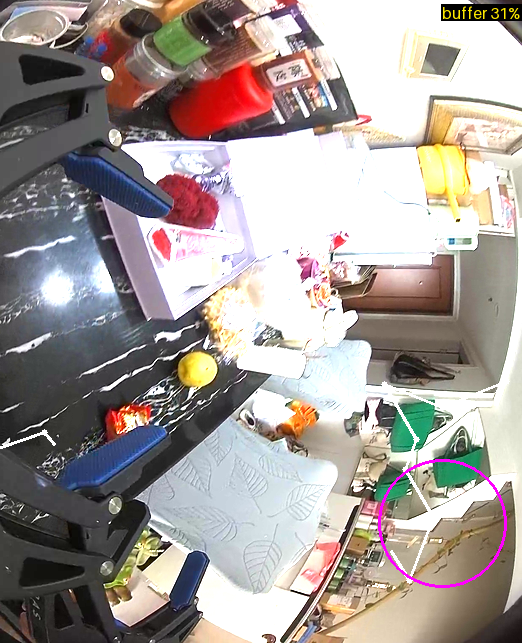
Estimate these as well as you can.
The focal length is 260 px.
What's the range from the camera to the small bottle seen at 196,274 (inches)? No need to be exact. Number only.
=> 14
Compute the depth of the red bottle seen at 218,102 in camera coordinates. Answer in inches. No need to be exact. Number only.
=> 11
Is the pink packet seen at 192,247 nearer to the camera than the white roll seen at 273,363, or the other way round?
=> pink packet
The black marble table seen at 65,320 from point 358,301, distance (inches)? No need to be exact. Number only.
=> 161
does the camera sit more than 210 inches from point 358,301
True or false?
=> False
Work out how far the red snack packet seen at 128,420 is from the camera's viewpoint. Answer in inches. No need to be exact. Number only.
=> 11
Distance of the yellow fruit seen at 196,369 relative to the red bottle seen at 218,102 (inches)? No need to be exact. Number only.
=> 16
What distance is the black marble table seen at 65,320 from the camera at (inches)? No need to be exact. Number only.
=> 9
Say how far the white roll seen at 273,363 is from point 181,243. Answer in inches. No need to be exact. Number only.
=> 11
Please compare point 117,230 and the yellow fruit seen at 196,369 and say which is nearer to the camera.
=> point 117,230
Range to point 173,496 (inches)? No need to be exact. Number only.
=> 19
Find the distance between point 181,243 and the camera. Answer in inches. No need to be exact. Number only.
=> 13
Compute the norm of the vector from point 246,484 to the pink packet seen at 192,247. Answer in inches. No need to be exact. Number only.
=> 22
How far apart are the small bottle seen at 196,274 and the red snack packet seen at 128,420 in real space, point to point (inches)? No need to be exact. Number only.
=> 9
